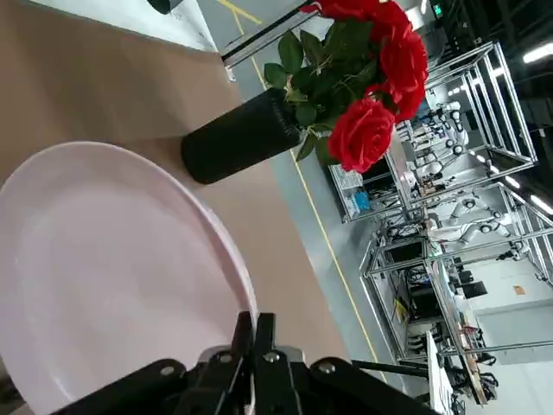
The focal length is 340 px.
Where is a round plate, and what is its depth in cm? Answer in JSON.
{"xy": [123, 276], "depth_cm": 18.6}
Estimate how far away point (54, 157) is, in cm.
15.9
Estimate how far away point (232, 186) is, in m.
0.667
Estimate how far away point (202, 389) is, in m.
0.086
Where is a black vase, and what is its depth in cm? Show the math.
Pixel: (257, 130)
Endpoints: (227, 112), (250, 165)
Size in pixels = √((250 − 227)² + (165 − 112)²) = 58 px
Physical size ≈ 9.1 cm
Distance from the camera = focal length × physical size / size in pixels = 340 × 9.1 / 58 = 53.3 cm
